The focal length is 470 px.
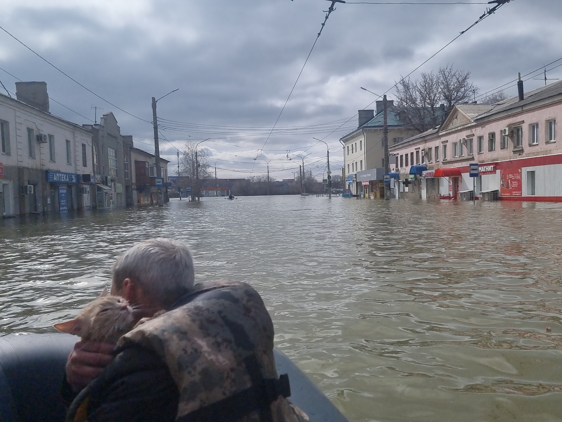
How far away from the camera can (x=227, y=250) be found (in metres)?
10.4

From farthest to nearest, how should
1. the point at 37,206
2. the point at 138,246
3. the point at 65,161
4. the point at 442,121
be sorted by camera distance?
the point at 442,121 > the point at 65,161 > the point at 37,206 > the point at 138,246

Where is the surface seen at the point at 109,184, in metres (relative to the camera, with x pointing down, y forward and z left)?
(-2.40, 43.47, 15.62)

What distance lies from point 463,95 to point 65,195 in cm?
4020

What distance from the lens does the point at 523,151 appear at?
96.6 ft

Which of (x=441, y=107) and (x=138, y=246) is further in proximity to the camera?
(x=441, y=107)

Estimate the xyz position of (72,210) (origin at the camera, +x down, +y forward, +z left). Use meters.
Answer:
(-0.02, 34.80, 15.17)

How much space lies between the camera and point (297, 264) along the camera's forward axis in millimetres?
8120

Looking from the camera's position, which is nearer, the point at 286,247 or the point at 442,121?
the point at 286,247

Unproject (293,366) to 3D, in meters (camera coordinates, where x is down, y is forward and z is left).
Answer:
(0.84, 2.53, -0.07)

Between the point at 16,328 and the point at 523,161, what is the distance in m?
30.6

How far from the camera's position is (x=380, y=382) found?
3.36 m

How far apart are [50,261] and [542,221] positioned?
44.9 ft

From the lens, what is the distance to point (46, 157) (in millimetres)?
30418

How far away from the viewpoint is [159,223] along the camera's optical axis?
19534mm

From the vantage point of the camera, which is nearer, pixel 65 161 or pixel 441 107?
pixel 65 161

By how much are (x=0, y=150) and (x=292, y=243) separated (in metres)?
20.1

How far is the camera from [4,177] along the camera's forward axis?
24758 mm

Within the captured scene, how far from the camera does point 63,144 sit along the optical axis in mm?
33744

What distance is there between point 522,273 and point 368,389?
4.32 meters

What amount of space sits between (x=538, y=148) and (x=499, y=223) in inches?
652

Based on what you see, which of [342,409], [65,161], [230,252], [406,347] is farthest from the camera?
[65,161]

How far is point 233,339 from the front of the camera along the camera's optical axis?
4.62ft
